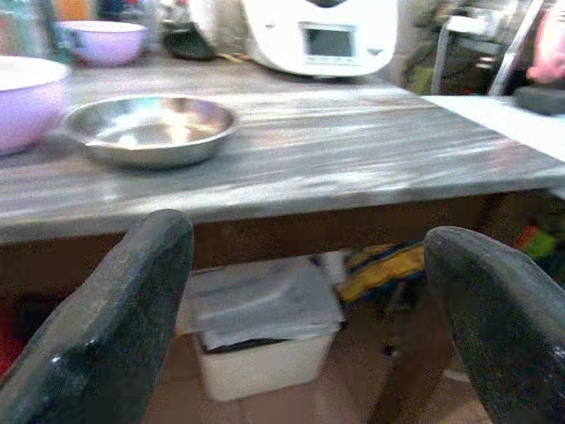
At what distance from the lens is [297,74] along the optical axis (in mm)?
682

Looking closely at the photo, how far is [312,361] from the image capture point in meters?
0.86

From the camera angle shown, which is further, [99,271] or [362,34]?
[362,34]

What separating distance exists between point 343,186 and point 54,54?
0.49 metres

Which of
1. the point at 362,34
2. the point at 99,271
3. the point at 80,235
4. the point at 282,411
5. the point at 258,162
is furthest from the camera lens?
the point at 282,411

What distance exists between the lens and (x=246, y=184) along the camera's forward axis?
0.993 ft

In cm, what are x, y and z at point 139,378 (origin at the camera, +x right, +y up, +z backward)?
(-2.8, -3.2, -6.8)

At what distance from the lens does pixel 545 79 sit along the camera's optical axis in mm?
652

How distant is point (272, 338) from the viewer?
75.5 cm

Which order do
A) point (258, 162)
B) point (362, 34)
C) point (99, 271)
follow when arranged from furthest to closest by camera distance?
1. point (362, 34)
2. point (258, 162)
3. point (99, 271)

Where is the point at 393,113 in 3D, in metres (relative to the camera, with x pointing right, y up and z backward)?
(0.153, 0.140, -0.515)

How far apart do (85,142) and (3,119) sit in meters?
0.06

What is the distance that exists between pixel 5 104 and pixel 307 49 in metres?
0.48

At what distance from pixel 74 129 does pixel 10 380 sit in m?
0.31

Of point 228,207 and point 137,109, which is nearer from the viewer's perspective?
point 228,207

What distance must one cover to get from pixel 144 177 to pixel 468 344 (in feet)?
0.90

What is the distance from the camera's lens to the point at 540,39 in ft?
2.06

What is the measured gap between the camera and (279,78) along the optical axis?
650 millimetres

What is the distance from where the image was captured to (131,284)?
6.5 centimetres

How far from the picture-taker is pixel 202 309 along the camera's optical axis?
0.75 m

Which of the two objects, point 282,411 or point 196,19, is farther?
point 282,411

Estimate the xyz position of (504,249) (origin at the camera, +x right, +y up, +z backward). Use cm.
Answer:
(4.8, -0.8, -7.9)

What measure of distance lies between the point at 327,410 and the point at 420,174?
726 mm
